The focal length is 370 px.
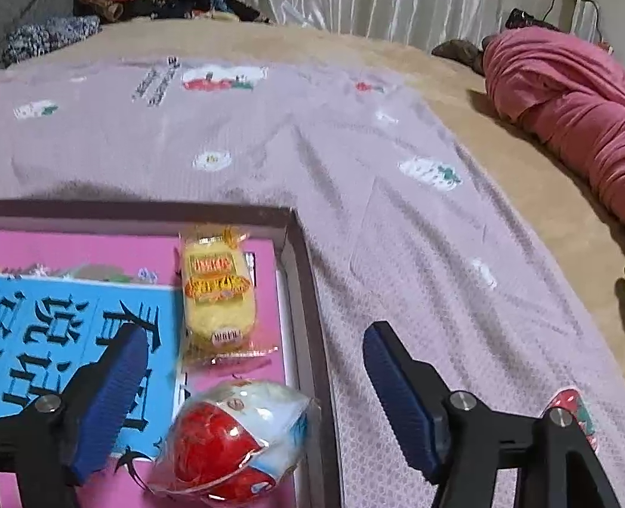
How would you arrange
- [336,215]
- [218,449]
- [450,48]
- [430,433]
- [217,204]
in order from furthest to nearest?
1. [450,48]
2. [336,215]
3. [217,204]
4. [218,449]
5. [430,433]

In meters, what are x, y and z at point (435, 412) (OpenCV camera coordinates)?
(0.029, 0.036, 0.076)

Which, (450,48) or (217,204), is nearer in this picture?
(217,204)

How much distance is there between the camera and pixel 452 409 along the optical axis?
7.6 centimetres

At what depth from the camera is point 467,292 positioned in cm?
26.2

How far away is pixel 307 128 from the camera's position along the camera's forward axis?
16.13 inches

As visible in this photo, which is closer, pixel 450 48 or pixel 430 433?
pixel 430 433

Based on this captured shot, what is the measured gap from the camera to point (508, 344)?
22.8 cm

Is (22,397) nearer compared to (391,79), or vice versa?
(22,397)

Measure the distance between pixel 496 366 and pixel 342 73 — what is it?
61.5 cm

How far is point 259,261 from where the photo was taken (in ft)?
0.829

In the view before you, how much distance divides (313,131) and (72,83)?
418 millimetres

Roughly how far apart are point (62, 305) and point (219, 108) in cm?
32.4

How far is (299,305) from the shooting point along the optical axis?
22.1 centimetres

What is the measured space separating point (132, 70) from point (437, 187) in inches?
21.04

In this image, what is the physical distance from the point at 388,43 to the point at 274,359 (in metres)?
1.354

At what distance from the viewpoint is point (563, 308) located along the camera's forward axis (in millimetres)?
267

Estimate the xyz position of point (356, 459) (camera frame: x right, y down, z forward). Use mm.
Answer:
(25, 103, 163)

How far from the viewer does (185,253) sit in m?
0.215

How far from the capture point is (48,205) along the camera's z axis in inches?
8.84

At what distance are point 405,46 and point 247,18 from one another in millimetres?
935

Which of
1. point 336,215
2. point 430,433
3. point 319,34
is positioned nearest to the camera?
point 430,433

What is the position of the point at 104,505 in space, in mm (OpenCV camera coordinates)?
(-90, 120, 120)
